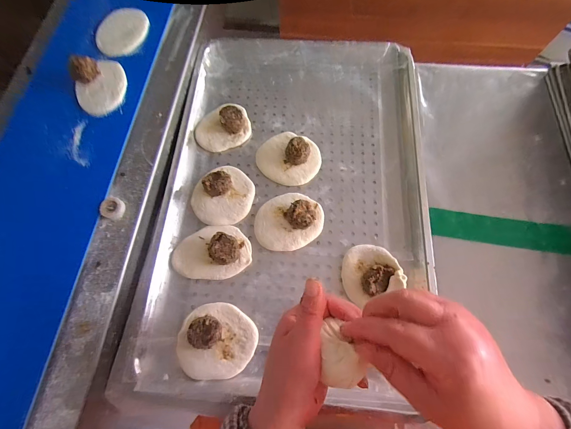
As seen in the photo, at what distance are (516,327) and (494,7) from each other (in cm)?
98.7

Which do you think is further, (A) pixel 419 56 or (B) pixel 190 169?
(A) pixel 419 56

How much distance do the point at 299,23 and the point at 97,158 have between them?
33.85 inches

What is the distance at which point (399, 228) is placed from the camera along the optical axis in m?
0.42

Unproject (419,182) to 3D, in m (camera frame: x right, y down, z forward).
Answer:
(0.201, -0.048, 0.432)

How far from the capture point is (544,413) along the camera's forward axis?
197 mm

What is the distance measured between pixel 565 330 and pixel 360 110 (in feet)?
1.41

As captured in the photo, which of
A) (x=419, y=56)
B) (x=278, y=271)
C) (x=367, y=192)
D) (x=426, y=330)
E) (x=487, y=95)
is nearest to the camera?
(x=426, y=330)

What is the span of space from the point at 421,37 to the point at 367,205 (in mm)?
882

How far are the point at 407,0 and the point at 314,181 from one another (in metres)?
0.85

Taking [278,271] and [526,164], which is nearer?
[278,271]

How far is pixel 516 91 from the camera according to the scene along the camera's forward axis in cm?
51.1

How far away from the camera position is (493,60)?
3.313 feet

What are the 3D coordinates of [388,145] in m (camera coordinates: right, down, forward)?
(0.169, -0.114, 0.472)

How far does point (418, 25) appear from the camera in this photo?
964mm

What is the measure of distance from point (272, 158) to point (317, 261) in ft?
0.59

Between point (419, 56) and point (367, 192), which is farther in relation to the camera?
point (419, 56)

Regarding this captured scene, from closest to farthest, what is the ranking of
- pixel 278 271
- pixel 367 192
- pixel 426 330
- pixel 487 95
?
pixel 426 330
pixel 278 271
pixel 367 192
pixel 487 95

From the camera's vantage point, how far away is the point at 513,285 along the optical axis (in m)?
0.41

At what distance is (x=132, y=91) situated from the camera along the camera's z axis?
0.47 meters

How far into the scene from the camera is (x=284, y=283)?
1.289 feet

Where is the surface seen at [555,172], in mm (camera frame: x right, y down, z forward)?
(424, -66, 457)

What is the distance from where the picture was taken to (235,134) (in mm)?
481
